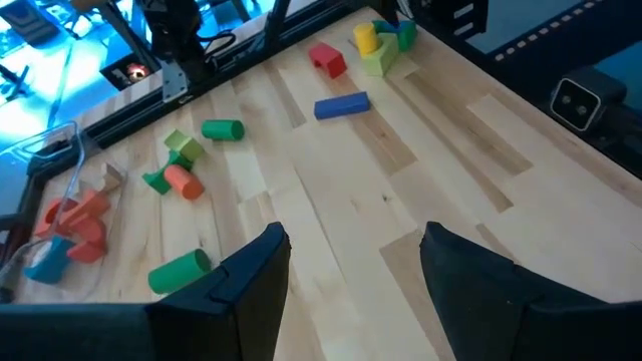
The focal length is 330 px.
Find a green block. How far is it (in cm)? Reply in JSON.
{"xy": [377, 61], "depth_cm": 45.3}
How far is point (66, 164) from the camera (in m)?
0.60
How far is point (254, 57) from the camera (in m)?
0.59
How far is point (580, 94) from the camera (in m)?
0.30
